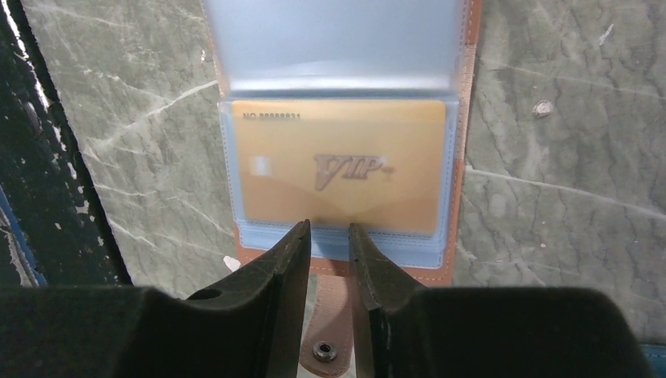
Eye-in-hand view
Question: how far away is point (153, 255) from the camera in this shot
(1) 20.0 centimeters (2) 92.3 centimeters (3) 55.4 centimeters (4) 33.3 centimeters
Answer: 1

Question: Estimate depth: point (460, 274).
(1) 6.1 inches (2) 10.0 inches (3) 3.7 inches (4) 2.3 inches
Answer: 1

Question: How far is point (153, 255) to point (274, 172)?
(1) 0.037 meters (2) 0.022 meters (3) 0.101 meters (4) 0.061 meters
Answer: 3

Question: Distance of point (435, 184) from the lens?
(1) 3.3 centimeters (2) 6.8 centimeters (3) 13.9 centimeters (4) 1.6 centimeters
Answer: 3

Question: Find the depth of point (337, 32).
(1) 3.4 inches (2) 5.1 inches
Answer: 2

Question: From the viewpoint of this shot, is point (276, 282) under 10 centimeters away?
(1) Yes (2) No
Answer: 1

